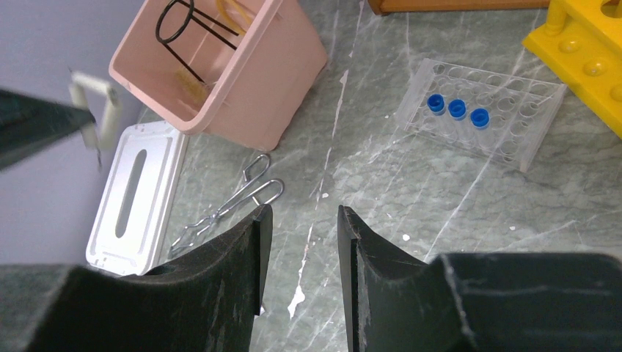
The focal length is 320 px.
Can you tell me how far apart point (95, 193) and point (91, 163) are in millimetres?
64

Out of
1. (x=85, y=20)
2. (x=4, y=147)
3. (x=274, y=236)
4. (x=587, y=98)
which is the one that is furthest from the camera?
(x=85, y=20)

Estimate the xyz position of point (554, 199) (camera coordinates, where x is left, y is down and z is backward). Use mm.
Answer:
(-210, 22, -278)

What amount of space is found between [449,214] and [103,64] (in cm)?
71.8

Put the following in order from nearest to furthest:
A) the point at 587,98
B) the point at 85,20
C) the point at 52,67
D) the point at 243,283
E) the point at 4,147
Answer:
the point at 243,283 < the point at 4,147 < the point at 587,98 < the point at 52,67 < the point at 85,20

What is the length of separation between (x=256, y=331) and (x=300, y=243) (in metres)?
0.122

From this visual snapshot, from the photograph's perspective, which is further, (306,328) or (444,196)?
(306,328)

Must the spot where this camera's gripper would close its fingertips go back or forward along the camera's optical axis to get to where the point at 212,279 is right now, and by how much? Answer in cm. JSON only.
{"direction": "back", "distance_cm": 7.9}

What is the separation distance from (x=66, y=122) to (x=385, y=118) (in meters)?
0.316

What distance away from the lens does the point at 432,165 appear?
0.340m

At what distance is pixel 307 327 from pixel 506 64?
0.359 m

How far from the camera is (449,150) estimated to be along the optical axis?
1.101ft

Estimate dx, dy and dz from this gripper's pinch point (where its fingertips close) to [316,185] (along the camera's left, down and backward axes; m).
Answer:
(-0.005, -0.004, -0.260)

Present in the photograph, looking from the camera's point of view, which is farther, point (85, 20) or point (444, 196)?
point (85, 20)

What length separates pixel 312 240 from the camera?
0.390 m

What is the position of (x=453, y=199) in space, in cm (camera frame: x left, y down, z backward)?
(-13.8, 2.6, -32.0)

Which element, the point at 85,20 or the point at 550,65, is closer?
the point at 550,65

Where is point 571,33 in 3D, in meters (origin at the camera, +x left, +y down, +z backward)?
(-0.238, -0.132, -0.294)

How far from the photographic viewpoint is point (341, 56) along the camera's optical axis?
1.468 feet

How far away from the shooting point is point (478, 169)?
12.44 inches

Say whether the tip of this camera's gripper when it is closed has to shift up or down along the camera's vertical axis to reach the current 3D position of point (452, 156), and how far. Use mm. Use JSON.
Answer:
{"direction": "up", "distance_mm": 37}

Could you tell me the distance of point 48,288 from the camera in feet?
0.104

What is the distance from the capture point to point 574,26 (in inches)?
11.51

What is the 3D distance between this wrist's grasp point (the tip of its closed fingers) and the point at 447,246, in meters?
0.216

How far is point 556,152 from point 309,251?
0.892ft

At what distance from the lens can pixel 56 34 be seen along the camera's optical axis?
0.584 meters

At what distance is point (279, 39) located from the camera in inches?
13.83
